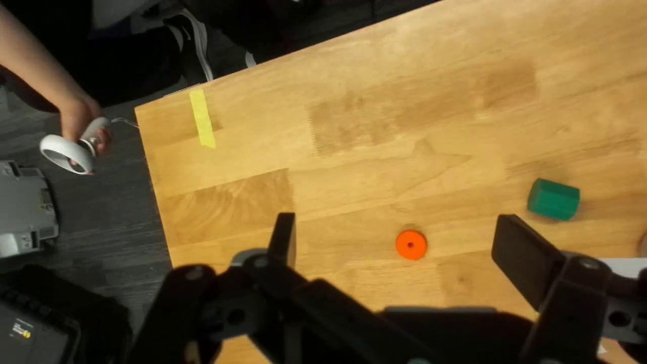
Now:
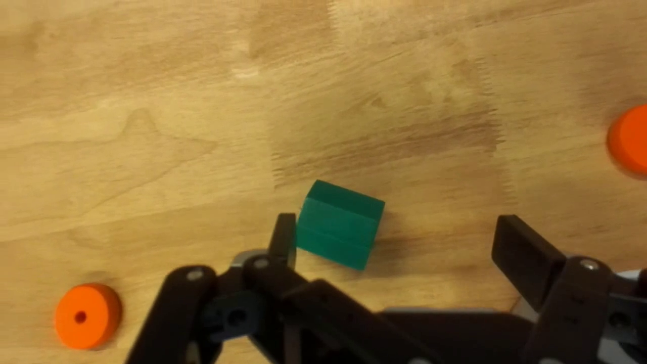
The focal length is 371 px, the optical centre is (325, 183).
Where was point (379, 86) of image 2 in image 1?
[567, 120]
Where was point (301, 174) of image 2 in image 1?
[521, 171]
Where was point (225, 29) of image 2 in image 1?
[468, 90]
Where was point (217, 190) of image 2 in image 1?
[472, 181]
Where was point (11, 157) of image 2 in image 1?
[351, 168]
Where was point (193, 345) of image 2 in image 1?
on the gripper
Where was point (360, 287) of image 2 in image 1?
[557, 227]
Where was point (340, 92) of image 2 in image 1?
[543, 124]
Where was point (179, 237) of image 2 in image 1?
[453, 205]
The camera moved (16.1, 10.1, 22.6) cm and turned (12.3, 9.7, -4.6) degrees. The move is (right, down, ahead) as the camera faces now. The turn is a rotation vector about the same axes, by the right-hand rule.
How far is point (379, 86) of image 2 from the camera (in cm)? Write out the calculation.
Same point in image 1: (567, 120)
Lens distortion: small
With the camera's turn undone = (567, 120) rotated by (-12.3, -9.7, 4.6) degrees = (485, 218)
Shift in y = 218 - 86 = 132 px
Pixels from centre = 218 - 183 = 35 px
Depth = (focal length * move down - pixels from centre * move ahead) / shift = (371 * 10.1 - 35 * 22.6) / 132 = (3747.1 - 791) / 132 = 2956.1 / 132 = 22.4 cm
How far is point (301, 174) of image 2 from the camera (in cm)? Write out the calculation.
Same point in image 1: (521, 171)
Lens distortion: small
With the camera's turn undone = (521, 171) rotated by (-12.3, -9.7, 4.6) degrees = (447, 262)
Shift in x = 447 - 301 = 146 px
Pixels from centre = 447 - 325 = 122 px
Depth = (focal length * move right - pixels from centre * move ahead) / shift = (371 * 16.1 - 122 * 22.6) / 146 = (5973.1 - 2757.2) / 146 = 3215.9 / 146 = 22.0 cm
